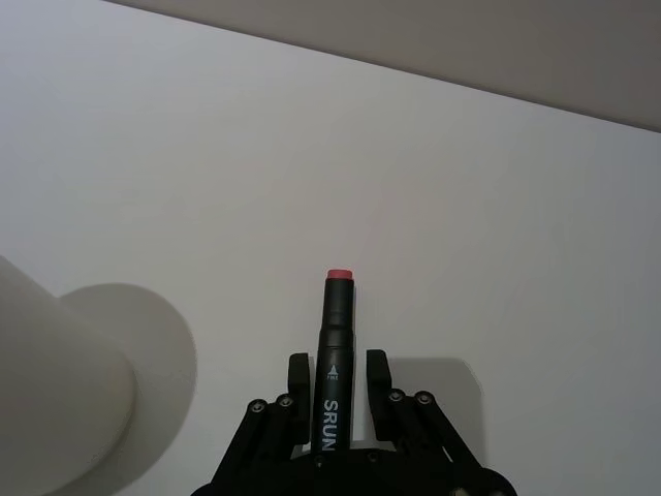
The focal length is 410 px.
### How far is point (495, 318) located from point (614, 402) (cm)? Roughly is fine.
7 centimetres

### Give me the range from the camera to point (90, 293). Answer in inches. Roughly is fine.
9 inches

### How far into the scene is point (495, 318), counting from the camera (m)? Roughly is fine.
0.20 metres

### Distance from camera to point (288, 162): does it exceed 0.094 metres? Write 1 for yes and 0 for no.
1

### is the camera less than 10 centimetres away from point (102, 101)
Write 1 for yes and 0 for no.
0

